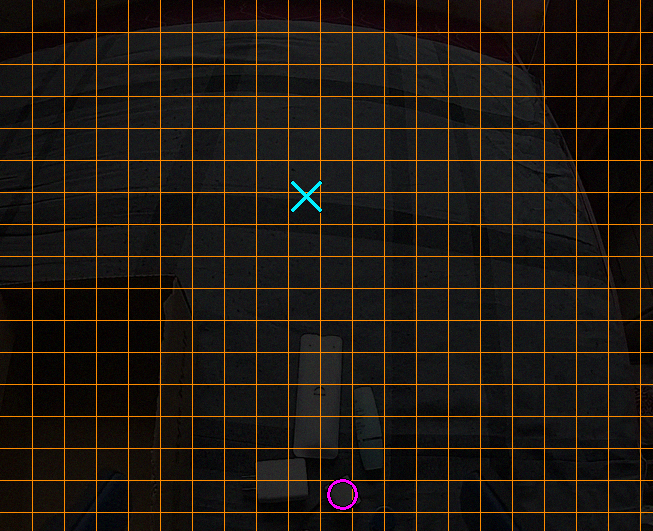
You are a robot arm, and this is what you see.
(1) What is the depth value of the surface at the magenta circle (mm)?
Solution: Looks like 342 mm.
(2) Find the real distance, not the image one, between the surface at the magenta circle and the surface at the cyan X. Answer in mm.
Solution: Somewhere around 376 mm.
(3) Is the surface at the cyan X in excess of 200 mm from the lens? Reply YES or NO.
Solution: YES
